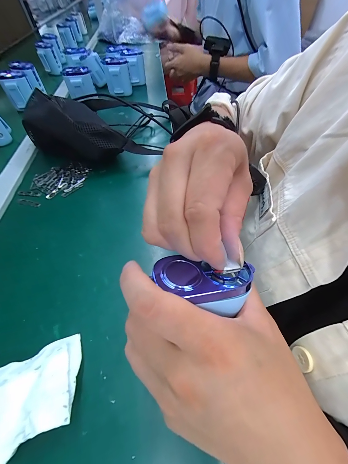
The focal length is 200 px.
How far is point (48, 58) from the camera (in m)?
0.70
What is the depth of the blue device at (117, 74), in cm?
57.1
